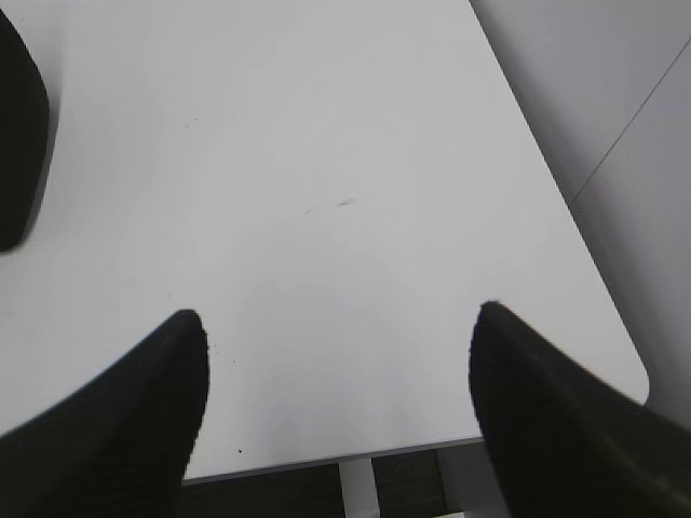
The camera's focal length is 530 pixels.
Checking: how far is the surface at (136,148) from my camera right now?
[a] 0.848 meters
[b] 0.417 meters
[b] 0.417 meters
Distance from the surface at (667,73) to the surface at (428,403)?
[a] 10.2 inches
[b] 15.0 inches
[a] 10.2 inches
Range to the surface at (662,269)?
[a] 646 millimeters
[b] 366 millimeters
[b] 366 millimeters
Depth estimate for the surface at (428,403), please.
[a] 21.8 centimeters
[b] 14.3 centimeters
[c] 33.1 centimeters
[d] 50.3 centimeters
[c] 33.1 centimeters
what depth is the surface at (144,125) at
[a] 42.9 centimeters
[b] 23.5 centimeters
[a] 42.9 centimeters
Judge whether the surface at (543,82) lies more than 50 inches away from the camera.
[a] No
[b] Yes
[a] No
